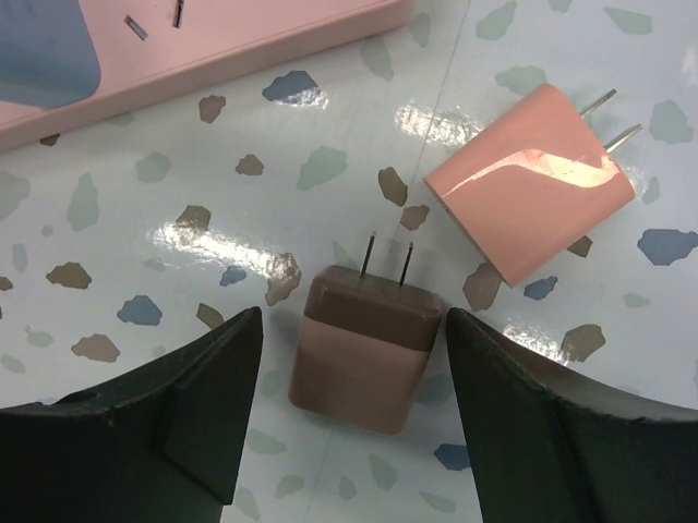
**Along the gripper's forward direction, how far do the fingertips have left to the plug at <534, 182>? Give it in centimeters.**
1 cm

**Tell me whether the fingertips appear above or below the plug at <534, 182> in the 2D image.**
Below

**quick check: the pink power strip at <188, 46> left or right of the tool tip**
Left

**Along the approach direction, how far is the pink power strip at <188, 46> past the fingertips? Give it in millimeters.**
44 mm

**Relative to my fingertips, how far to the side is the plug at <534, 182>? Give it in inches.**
2 in right

